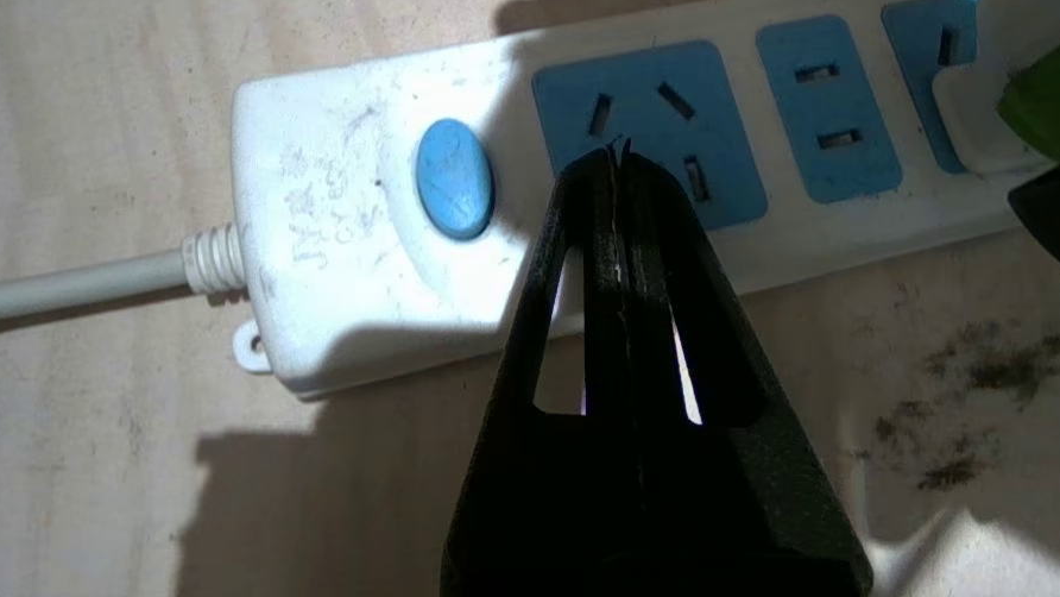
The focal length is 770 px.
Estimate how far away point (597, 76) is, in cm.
14.3
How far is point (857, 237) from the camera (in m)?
0.140
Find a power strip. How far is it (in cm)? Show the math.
Location: (354, 208)
Edges: (242, 249), (980, 72)
Span in the image = √((980 - 242)² + (249 - 72)²) = 759 px
Actual span ≈ 13.8 cm
Depth = focal length · actual span / span in the image = 770 · 13.8 / 759 = 14.0 cm
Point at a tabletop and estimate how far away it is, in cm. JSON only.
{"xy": [23, 7], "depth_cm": 17.3}
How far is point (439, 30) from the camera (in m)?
0.179
